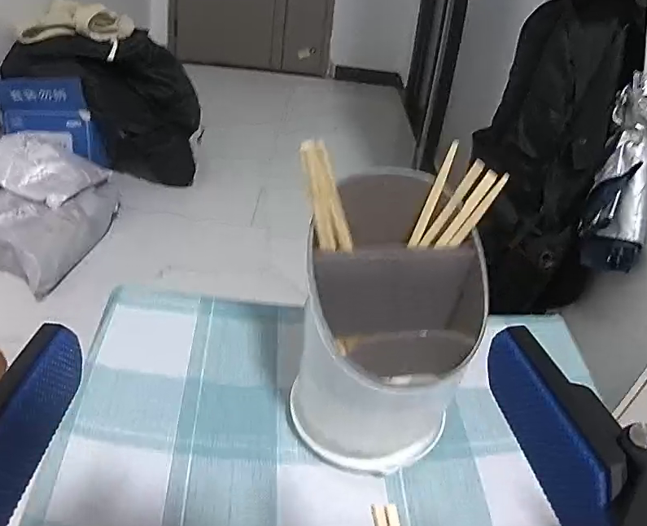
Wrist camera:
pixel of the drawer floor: not visible
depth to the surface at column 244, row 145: 171.1 cm
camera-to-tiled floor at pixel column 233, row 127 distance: 181.7 cm
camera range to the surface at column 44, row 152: 109.9 cm
